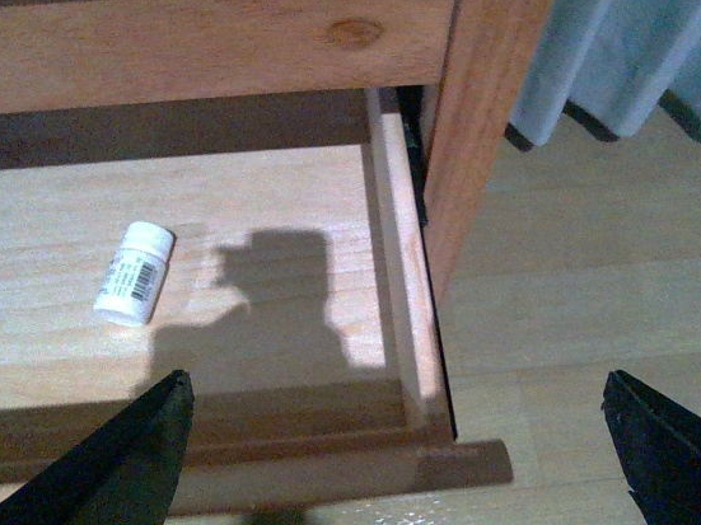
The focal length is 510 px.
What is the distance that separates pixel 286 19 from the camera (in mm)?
190

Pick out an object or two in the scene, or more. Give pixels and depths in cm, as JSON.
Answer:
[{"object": "open honey-coloured wooden drawer", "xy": [398, 285], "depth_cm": 24.9}, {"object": "tiny white cylindrical medicine bottle", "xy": [135, 272], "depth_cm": 28.4}]

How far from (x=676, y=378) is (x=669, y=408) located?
60.5 centimetres

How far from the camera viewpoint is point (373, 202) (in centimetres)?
33.0

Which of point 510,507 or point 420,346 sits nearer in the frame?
point 420,346

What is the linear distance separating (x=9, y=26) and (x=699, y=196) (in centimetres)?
79.8

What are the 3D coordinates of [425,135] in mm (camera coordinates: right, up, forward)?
(40, 67, 269)

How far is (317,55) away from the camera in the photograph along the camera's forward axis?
0.20 meters

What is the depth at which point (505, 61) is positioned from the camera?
0.21m

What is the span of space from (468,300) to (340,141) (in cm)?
34.1

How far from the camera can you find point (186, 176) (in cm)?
34.4

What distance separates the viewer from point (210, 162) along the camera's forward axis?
13.73 inches

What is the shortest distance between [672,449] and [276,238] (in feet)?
0.87

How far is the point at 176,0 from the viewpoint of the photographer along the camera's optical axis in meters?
0.18

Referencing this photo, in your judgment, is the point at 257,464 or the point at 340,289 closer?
the point at 257,464

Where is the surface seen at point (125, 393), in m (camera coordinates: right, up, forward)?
(-0.125, -0.073, 0.278)

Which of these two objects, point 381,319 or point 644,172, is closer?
point 381,319

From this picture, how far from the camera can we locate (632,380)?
0.09 meters
